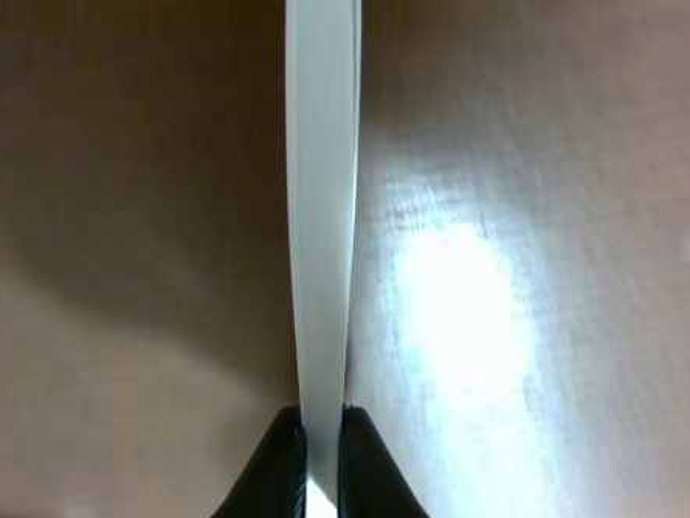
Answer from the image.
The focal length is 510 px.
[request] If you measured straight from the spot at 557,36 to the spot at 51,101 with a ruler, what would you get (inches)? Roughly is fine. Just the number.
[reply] 3
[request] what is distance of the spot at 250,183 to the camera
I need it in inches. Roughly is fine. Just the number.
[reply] 3
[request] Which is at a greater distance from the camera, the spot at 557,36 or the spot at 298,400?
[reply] spot at 298,400
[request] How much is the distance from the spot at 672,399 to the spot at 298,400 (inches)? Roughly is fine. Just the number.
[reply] 3
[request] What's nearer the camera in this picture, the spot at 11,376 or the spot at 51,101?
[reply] spot at 51,101
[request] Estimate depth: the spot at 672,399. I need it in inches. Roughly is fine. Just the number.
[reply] 5
